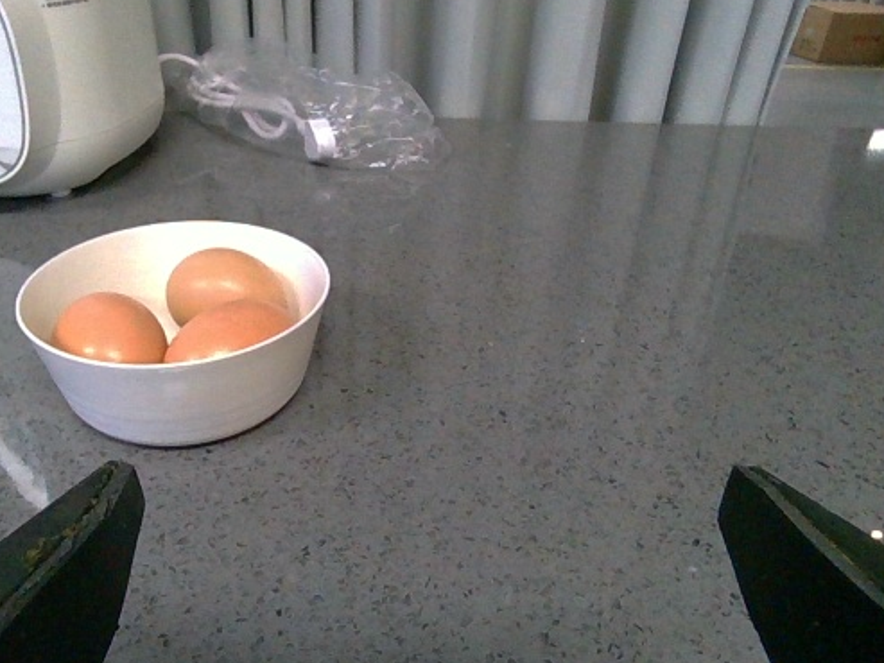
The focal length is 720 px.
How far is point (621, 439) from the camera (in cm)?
27.4
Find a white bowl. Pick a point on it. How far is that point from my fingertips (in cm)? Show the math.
Where the fingertips would meet: at (415, 484), depth ≈ 10.0 cm
White bowl: at (205, 400), depth ≈ 24.3 cm
Ahead = object depth - fingertip depth = 24.3 - 10.0 = 14.3 cm
Right of the fingertips ≈ -6.0 cm
Down from the fingertips ≈ 0.3 cm
Distance = √(ahead² + right² + down²) = √(14.3² + (-6.0)² + 0.3²) = 15.5 cm
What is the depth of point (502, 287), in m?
0.38
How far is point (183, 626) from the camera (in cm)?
20.0
